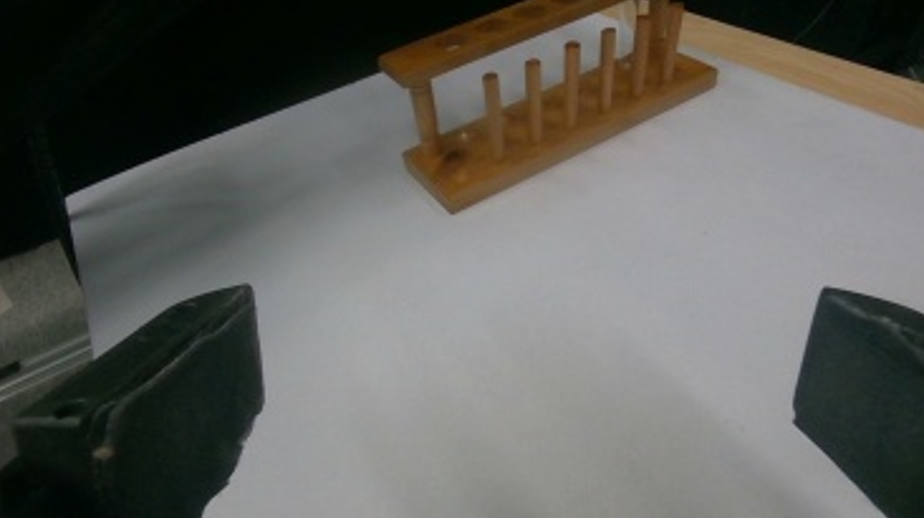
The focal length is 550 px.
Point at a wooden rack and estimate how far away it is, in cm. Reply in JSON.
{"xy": [473, 160], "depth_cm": 36.8}
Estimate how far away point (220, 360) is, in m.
0.08
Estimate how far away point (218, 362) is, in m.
0.07
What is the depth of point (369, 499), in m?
0.23
